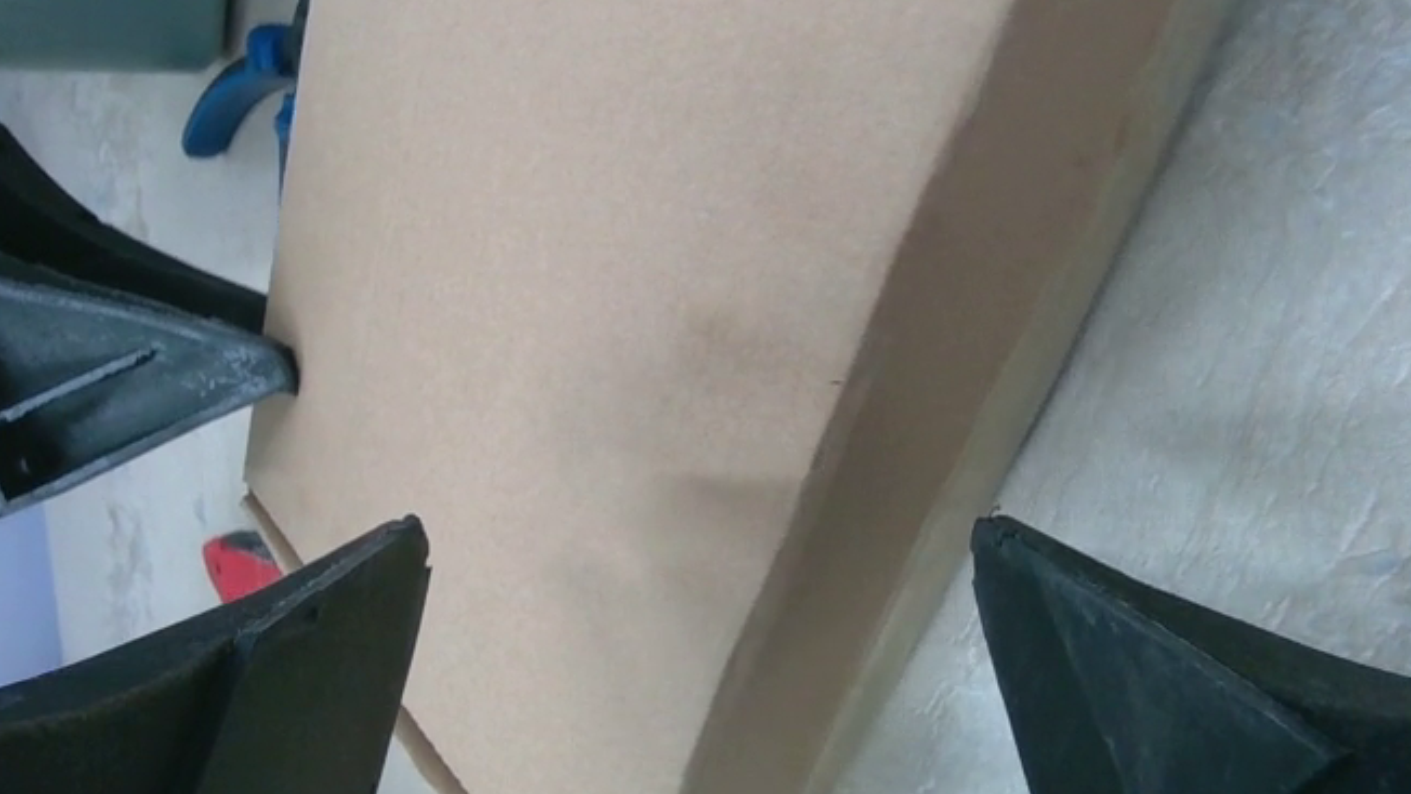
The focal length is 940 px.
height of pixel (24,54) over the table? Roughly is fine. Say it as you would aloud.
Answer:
eight centimetres
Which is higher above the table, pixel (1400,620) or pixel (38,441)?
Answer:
pixel (38,441)
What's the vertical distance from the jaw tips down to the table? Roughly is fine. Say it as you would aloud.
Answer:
seven centimetres
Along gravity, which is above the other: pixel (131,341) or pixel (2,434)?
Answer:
pixel (2,434)
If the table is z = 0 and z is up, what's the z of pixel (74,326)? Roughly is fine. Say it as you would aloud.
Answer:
ten centimetres
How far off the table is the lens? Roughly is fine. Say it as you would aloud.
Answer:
seventeen centimetres
